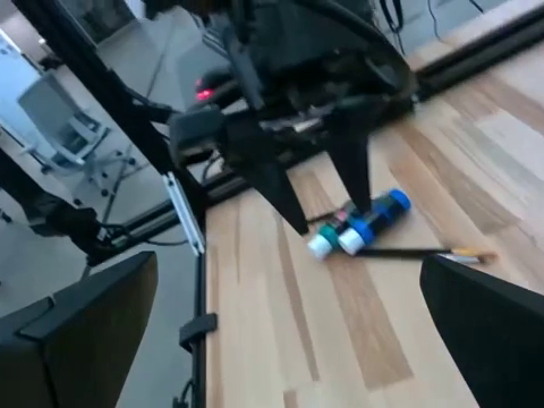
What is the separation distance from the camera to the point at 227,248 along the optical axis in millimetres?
600

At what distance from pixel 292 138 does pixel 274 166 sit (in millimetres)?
407

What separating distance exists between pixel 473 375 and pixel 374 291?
1.161 feet

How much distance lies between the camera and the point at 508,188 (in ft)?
1.453

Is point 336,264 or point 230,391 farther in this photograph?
point 336,264

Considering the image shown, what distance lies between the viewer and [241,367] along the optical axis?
43.6 centimetres

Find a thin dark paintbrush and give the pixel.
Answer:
[421, 254]

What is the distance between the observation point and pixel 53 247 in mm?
2892

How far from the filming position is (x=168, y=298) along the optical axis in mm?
1871

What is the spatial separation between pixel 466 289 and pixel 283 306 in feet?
1.313

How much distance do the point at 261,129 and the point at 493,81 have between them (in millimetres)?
514

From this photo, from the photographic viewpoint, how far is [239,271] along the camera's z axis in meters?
0.549

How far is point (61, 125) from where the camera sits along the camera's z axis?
2.972m

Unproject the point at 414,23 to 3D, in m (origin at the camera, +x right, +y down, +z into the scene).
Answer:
(1.014, -1.291, 2.662)

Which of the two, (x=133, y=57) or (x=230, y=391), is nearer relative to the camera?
(x=230, y=391)

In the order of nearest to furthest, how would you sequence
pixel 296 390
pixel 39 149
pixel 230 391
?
pixel 296 390 → pixel 230 391 → pixel 39 149

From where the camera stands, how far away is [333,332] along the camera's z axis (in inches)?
16.34

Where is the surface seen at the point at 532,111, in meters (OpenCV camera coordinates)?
(0.349, -0.124, 0.506)
